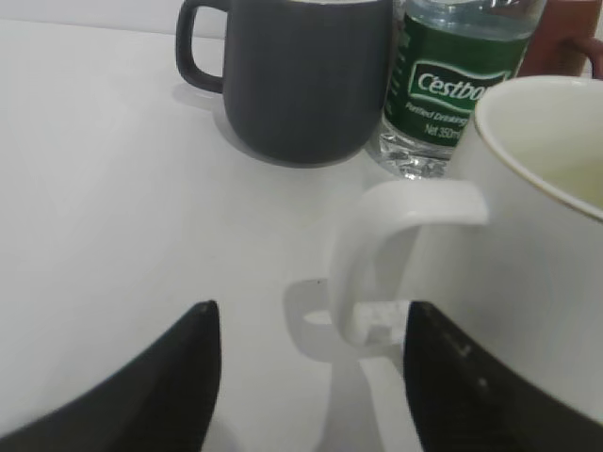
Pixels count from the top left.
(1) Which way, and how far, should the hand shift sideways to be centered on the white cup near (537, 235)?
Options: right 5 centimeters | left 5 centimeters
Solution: right 5 centimeters
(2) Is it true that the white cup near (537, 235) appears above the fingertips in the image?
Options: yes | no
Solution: yes
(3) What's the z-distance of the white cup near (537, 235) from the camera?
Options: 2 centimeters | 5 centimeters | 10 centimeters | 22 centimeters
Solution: 10 centimeters
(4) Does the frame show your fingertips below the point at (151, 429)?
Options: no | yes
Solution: no
